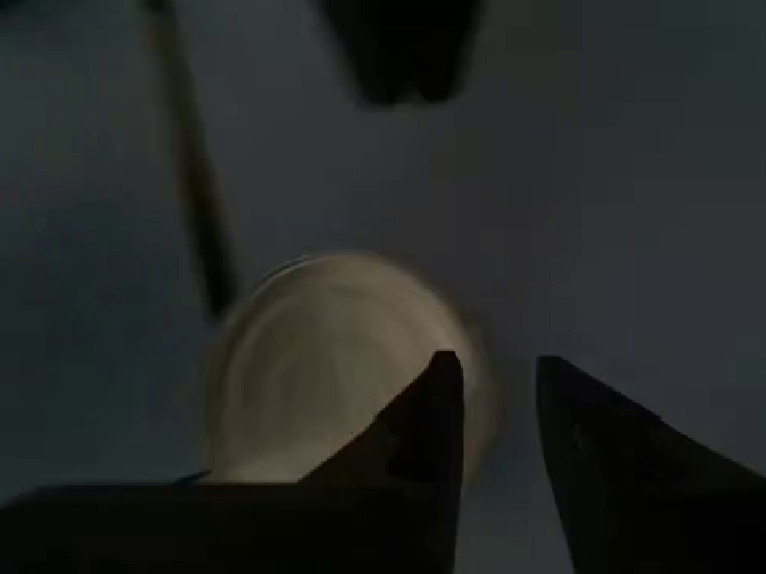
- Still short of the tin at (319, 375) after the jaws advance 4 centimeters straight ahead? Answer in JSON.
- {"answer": true}
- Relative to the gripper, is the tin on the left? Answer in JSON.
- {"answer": true}
